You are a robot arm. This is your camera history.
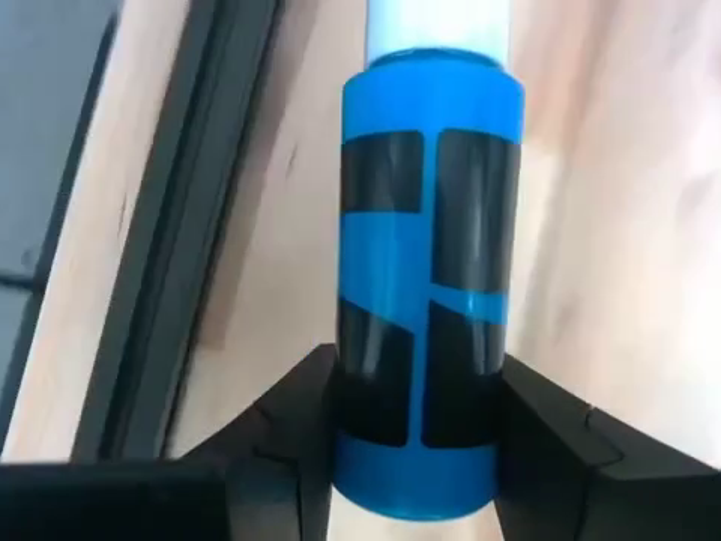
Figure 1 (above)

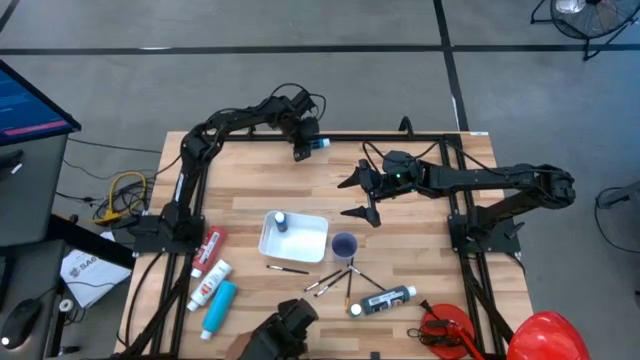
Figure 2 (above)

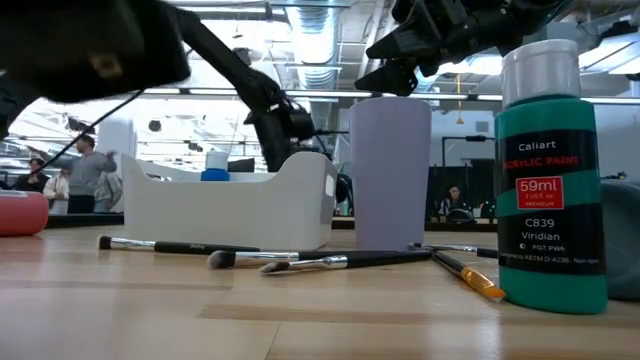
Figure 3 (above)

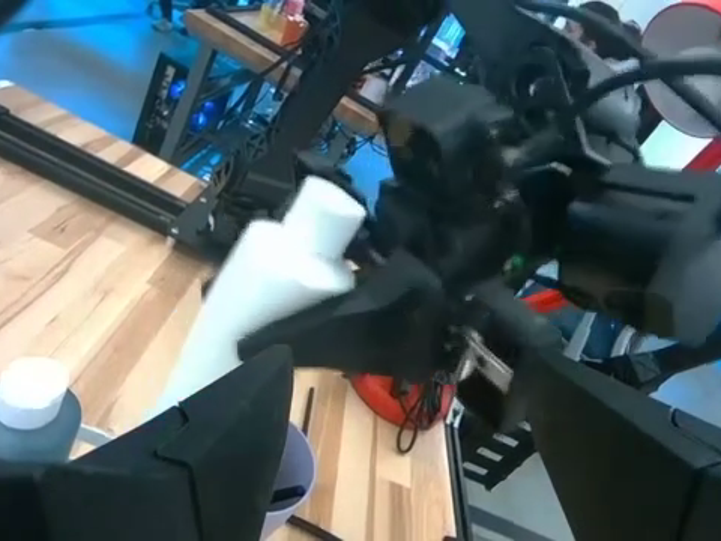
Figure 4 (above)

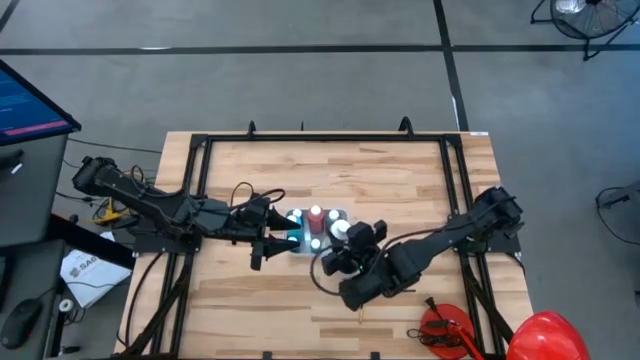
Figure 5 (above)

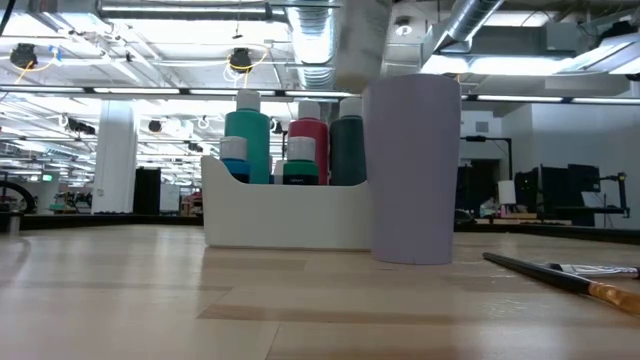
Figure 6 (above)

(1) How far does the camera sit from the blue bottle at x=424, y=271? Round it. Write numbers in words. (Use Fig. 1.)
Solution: eight centimetres
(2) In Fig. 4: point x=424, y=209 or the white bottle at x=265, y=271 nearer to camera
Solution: the white bottle at x=265, y=271
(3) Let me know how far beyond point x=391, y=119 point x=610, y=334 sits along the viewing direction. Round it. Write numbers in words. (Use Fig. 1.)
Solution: seven centimetres
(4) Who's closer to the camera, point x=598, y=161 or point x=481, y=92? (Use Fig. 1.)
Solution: point x=481, y=92
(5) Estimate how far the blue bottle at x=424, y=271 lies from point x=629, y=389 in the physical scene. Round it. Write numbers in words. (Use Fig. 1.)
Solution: eleven centimetres
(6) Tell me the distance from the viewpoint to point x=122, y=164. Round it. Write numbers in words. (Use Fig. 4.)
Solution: seventy-two centimetres
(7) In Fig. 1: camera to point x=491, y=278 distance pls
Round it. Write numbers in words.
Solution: eight centimetres
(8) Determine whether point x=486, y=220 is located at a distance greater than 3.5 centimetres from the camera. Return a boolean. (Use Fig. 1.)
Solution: true
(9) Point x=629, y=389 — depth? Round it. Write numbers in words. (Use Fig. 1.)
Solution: fifteen centimetres
